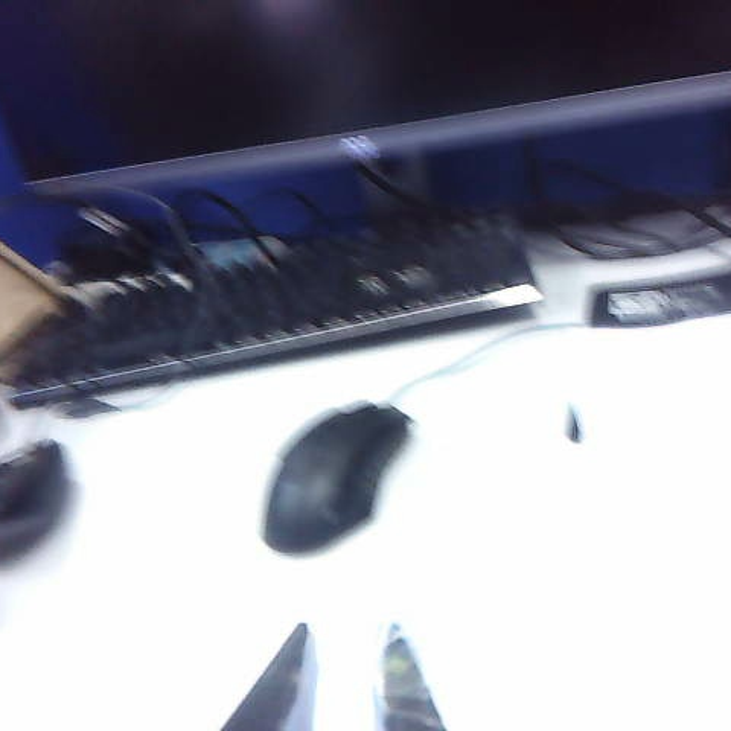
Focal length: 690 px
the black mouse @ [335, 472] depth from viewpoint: 37 centimetres
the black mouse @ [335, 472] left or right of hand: left
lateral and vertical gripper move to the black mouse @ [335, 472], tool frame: 4 centimetres left and 16 centimetres down
